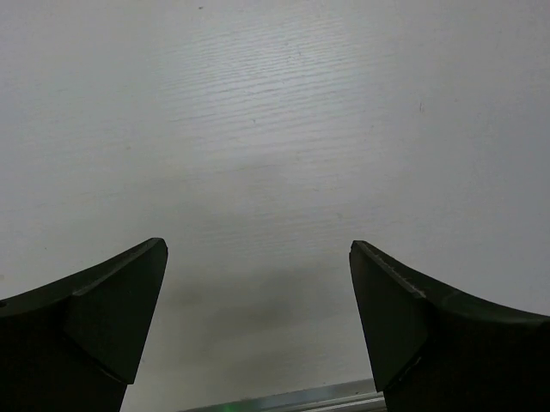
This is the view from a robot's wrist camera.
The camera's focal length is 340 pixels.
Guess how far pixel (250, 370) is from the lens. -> 10.2 in
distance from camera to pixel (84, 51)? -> 9.1 in
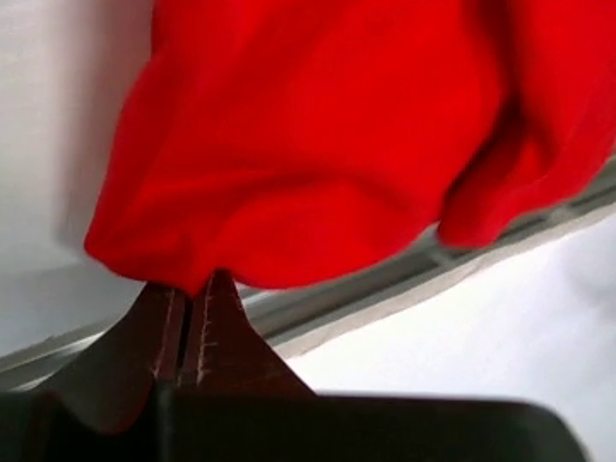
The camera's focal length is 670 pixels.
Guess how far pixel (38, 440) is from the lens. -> 1.5 in
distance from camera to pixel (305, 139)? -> 5.5 in
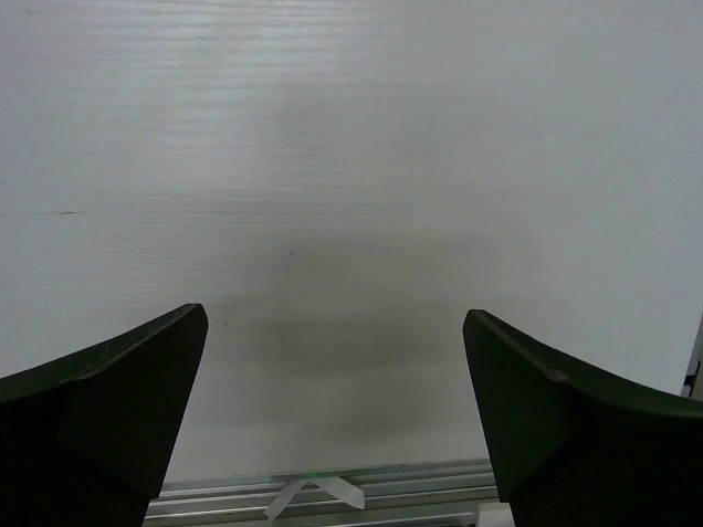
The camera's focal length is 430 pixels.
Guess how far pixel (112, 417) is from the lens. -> 3.6 in
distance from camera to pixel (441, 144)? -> 8.2 in
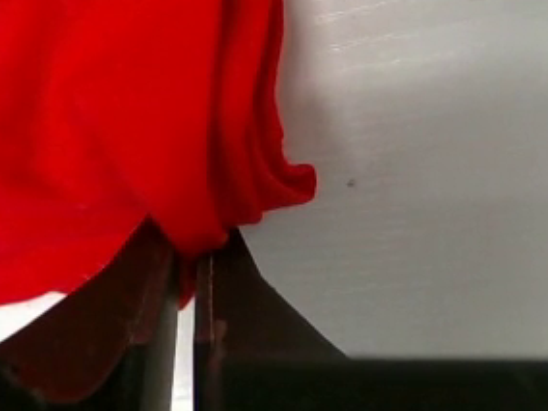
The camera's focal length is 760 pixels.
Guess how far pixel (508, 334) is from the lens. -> 5.9 in
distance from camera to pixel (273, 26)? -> 4.8 in
